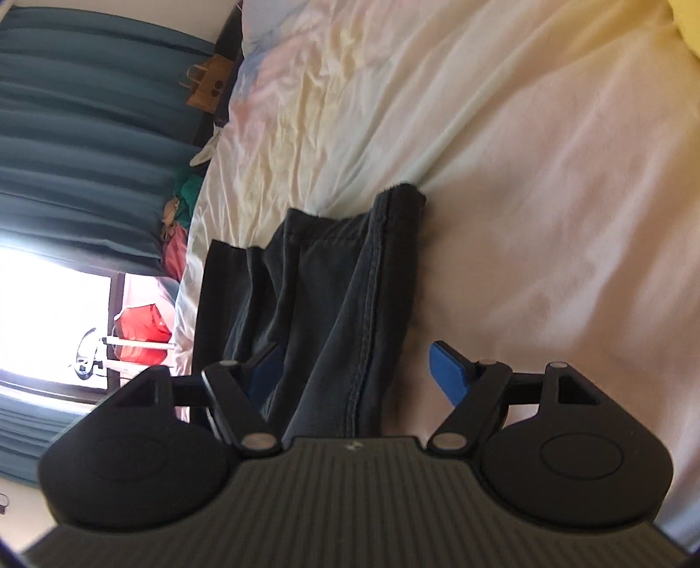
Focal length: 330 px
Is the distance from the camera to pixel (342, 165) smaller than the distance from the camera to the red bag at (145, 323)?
yes

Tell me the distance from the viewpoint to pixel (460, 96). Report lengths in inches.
7.6

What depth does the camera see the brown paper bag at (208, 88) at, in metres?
1.358

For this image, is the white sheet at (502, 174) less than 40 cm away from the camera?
yes

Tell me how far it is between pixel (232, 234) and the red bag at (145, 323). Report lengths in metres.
1.146

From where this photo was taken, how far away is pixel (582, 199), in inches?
5.0

